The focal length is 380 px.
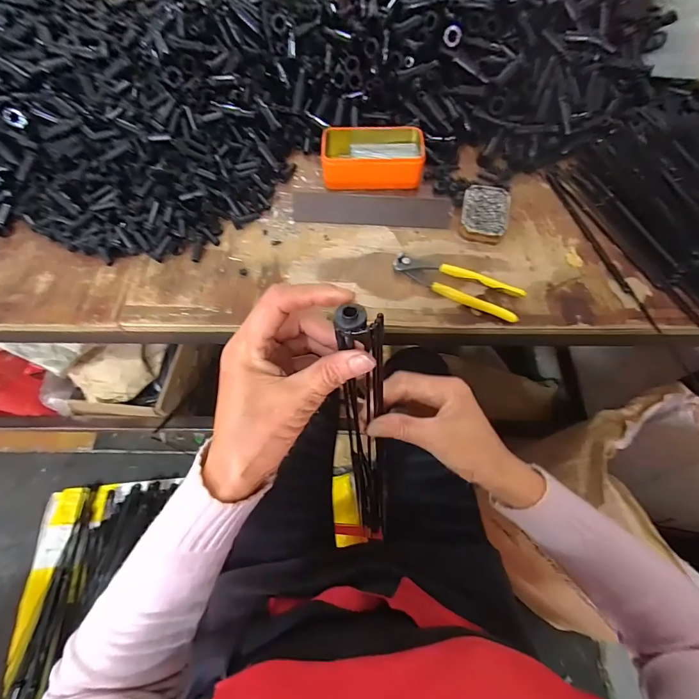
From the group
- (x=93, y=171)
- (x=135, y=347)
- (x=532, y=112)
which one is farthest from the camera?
(x=135, y=347)

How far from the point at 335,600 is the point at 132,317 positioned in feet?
1.328

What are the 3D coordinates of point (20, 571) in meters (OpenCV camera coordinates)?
(-0.837, 0.564, 0.974)

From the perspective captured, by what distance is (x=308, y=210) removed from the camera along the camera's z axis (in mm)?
535

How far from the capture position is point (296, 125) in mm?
594

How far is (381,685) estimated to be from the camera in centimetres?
22.8

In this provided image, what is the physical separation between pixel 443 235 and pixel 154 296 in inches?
15.44

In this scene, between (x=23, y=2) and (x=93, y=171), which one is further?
(x=23, y=2)

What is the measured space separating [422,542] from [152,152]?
1.996ft

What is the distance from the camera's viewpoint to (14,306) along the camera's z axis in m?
0.477

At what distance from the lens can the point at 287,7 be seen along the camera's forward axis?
0.624 meters

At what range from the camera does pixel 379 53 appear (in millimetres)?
583

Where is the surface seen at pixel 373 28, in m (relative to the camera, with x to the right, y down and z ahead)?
(0.037, -0.494, 0.588)

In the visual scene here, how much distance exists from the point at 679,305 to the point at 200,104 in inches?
27.02

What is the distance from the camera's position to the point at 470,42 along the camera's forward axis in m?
0.572

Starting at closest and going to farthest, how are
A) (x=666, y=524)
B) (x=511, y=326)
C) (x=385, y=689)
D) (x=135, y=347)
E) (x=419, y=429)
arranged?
(x=385, y=689), (x=419, y=429), (x=511, y=326), (x=666, y=524), (x=135, y=347)

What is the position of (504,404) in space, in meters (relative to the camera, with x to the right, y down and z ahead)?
(0.458, 0.164, 1.129)

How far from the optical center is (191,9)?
0.584m

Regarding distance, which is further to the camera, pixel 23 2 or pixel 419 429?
pixel 23 2

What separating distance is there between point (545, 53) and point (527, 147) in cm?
14.4

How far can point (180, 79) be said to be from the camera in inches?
21.55

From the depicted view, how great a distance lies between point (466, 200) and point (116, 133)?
0.488 metres

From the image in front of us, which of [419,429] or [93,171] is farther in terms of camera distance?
[93,171]
